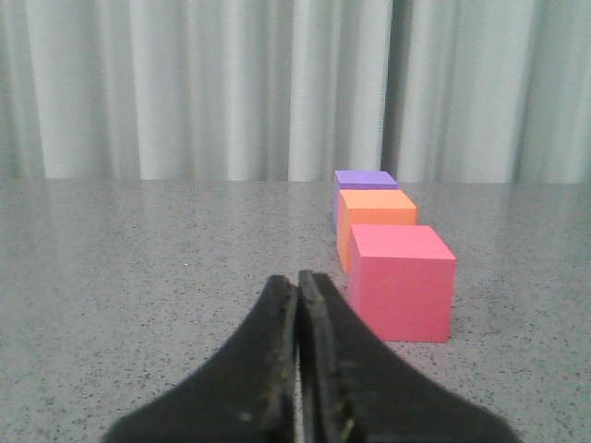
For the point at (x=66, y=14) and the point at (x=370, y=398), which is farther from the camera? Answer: the point at (x=66, y=14)
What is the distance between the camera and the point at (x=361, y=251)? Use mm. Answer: 294 mm
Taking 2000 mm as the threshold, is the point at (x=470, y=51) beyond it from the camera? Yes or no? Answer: no
